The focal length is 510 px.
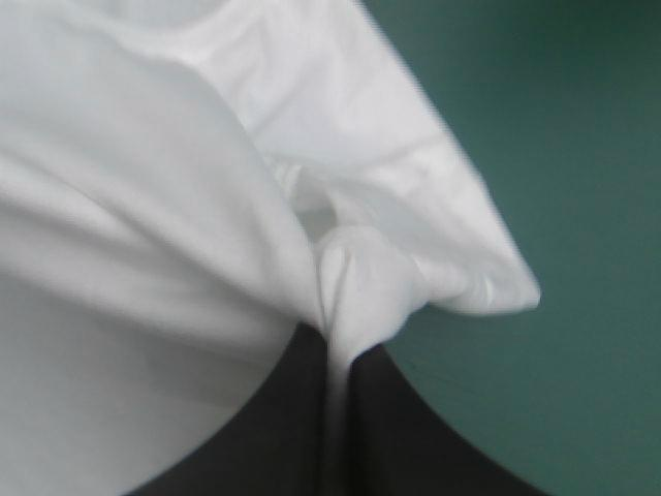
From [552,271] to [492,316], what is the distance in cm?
4.9

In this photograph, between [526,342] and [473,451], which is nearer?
[473,451]

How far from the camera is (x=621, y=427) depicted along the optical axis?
0.32 meters

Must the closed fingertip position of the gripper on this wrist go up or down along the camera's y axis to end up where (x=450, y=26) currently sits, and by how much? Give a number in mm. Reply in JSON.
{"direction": "up", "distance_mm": 162}

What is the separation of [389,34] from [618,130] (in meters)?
0.16

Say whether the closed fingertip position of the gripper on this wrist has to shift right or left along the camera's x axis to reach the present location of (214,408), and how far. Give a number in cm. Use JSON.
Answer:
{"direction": "left", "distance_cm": 6.8}

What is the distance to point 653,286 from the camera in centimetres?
33.3

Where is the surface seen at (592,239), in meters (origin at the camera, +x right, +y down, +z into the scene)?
(0.169, 0.010, 0.332)

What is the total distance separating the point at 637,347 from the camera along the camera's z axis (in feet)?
1.08

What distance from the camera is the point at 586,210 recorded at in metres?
0.33

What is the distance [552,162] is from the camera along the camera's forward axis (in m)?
0.33

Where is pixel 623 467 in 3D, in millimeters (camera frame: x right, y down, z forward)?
(183, 152, 320)

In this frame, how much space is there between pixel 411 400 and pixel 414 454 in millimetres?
17

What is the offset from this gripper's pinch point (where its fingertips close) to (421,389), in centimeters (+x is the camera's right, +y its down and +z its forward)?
(5.5, 6.9, 19.1)

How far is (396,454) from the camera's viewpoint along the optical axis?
0.07 m

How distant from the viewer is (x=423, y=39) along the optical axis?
334 millimetres

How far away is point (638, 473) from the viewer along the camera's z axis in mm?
320

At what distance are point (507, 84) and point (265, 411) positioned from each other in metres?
0.31

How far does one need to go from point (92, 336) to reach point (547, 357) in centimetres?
27.6

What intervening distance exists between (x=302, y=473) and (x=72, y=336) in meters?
0.28

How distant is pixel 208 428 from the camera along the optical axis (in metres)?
0.29

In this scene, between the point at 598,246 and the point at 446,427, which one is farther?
the point at 598,246

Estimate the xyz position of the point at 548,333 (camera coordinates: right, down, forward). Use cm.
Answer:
(13.8, 6.9, 32.4)

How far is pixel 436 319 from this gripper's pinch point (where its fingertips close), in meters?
0.21

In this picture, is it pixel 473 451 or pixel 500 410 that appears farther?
pixel 500 410
